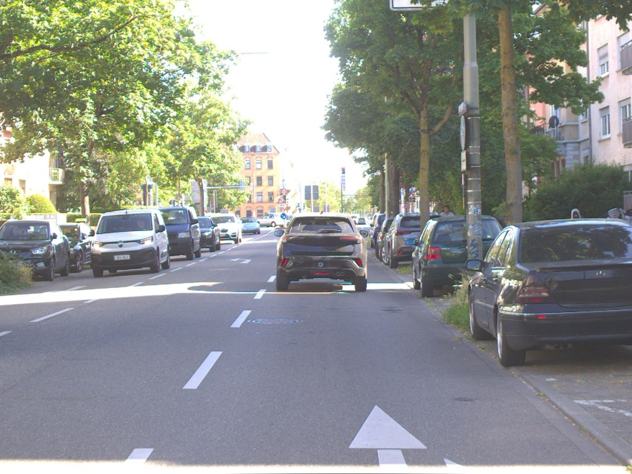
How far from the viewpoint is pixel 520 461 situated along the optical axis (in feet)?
27.8

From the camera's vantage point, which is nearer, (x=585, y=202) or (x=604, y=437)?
(x=604, y=437)

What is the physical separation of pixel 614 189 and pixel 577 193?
4.78 feet

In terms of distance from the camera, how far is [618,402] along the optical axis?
35.1ft

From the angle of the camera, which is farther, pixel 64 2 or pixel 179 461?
pixel 64 2

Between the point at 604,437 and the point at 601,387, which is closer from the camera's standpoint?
the point at 604,437

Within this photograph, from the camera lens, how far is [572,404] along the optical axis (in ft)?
34.9

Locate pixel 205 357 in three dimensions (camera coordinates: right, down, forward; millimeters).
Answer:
(-1151, 1244, 14114)

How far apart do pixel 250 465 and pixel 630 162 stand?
5189 cm

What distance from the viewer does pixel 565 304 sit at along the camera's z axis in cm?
1230

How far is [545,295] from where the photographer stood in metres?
12.3

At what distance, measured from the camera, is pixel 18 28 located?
32.0 metres

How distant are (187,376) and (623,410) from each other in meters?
4.14

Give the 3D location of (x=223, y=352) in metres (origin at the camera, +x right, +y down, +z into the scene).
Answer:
(-0.99, 1.23, 14.59)

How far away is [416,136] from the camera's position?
1750 inches

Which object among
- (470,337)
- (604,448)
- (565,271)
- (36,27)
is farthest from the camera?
(36,27)

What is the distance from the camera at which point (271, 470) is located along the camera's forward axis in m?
7.97

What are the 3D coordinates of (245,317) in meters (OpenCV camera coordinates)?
(-1.00, 1.13, 19.23)

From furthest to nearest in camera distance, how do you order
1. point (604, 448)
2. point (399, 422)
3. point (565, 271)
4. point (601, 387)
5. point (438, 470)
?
point (565, 271) → point (601, 387) → point (399, 422) → point (604, 448) → point (438, 470)

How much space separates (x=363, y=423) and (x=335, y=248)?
15.6 m

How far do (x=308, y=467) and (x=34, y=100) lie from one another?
974 inches

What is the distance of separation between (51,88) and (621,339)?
2235 centimetres

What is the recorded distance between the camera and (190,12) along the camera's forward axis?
2903cm
